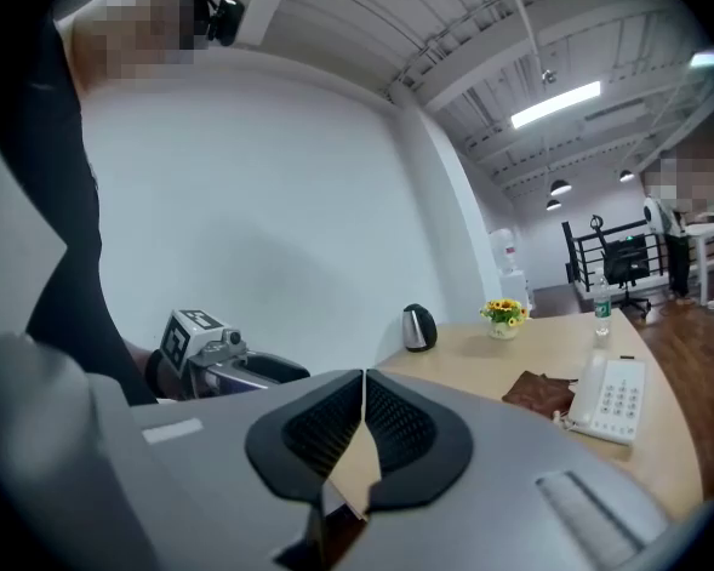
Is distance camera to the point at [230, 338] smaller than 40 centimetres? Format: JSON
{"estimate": true}
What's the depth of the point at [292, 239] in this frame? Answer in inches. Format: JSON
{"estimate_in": 27.6}
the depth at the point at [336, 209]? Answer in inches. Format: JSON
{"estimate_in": 33.1}
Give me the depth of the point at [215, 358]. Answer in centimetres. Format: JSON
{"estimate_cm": 18.0}
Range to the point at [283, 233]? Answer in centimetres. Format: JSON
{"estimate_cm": 68.1}
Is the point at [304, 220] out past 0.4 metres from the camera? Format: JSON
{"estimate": true}
